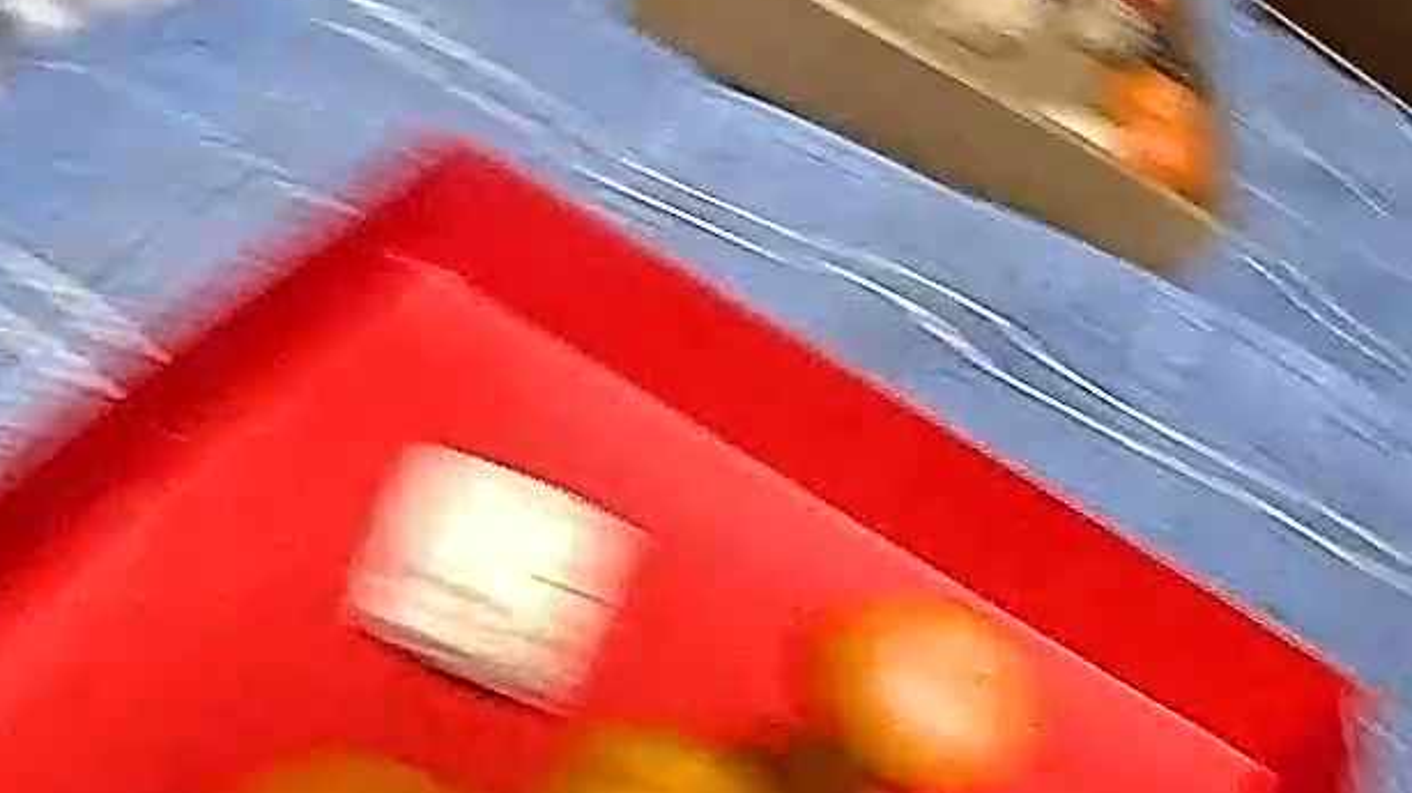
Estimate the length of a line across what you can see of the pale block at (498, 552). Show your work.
Real size: about 3.3 cm
Edges: (449, 674), (529, 475)
Size in pixels = sqrt((529 - 449)^2 + (674 - 475)^2) = 214 px
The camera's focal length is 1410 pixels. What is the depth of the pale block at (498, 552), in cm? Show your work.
Distance = focal length * real size / size in pixels = 1410 * 3.3 / 214 = 21.7 cm
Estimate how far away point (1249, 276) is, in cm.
48.7
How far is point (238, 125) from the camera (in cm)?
28.8
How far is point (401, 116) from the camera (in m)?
0.32
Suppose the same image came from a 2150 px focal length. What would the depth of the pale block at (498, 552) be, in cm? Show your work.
Distance = focal length * real size / size in pixels = 2150 * 3.3 / 214 = 33.2 cm
